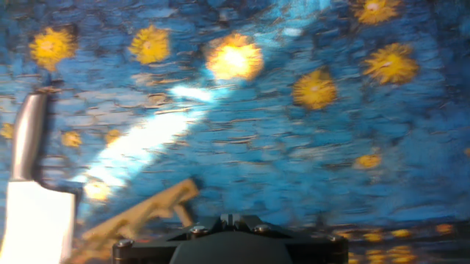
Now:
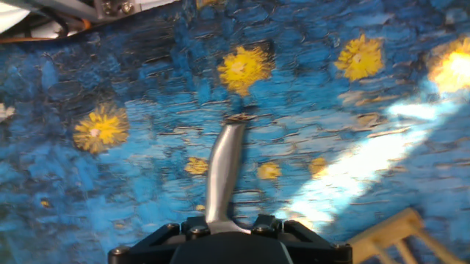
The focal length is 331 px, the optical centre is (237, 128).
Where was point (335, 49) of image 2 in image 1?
[129, 36]
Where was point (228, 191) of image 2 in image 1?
[31, 155]
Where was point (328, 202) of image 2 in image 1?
[122, 170]
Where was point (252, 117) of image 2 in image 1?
[58, 90]
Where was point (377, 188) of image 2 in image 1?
[164, 159]
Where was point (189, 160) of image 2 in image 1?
[3, 126]
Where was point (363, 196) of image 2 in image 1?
[152, 165]
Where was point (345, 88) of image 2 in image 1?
[137, 70]
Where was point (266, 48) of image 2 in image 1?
[71, 31]
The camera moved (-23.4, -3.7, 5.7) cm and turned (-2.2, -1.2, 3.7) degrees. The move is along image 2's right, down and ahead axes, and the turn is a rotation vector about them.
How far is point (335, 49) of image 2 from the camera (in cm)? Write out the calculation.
Match in image 1: (129, 36)
Lens distortion: small
Without the rotation = (129, 36) rotated by (2.2, 1.2, -3.7) degrees = (129, 30)
Parallax in x = 129 - 335 = -206 px
Pixels from centre = 129 - 237 = -108 px
Depth = (focal length · move right - pixels from centre · move ahead) / parallax = (331 · (-23.4) - (-108) · 5.7) / (-206) = (-7745.4 - (-615.6)) / (-206) = -7129.8 / (-206) = 34.6 cm
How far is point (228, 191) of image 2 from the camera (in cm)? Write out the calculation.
Match in image 1: (31, 155)
Lens distortion: small
Without the rotation = (31, 155) rotated by (2.2, 1.2, -3.7) degrees = (43, 155)
Parallax in x = 43 - 228 = -185 px
Pixels from centre = 43 - 237 = -194 px
Depth = (focal length · move right - pixels from centre · move ahead) / parallax = (331 · (-23.4) - (-194) · 5.7) / (-185) = (-7745.4 - (-1105.8)) / (-185) = -6639.6 / (-185) = 35.9 cm
